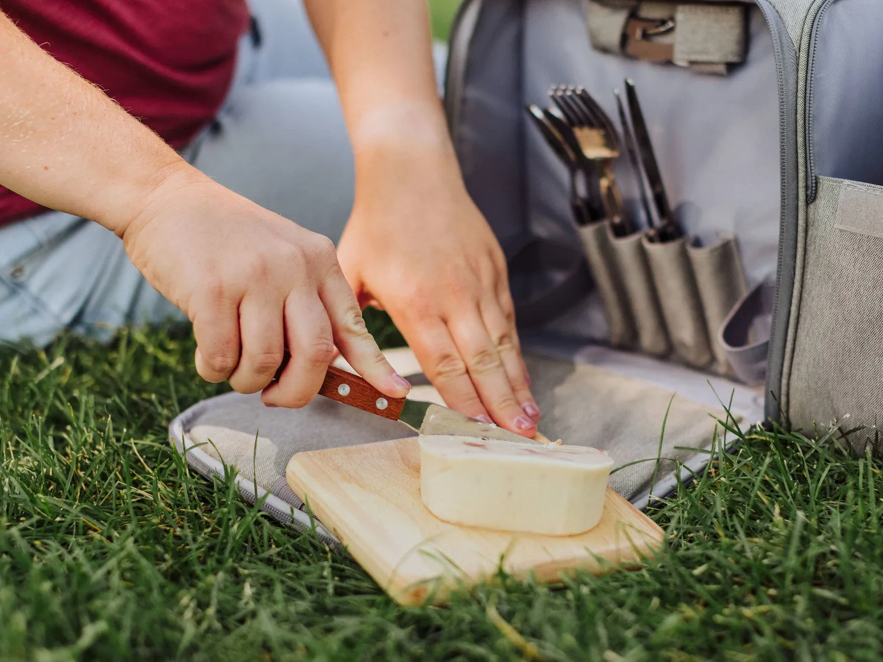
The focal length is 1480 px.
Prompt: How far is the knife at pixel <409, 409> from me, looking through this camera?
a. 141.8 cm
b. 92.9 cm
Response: b.

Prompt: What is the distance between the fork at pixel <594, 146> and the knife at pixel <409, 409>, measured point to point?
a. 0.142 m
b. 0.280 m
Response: b.

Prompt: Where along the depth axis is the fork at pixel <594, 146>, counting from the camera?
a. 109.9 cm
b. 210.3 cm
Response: a.

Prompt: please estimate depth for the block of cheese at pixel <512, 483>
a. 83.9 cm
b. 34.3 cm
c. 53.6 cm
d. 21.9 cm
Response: a.

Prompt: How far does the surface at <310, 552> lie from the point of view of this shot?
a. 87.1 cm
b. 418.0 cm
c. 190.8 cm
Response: a.

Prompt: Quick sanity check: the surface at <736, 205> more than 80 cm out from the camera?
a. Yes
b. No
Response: a.

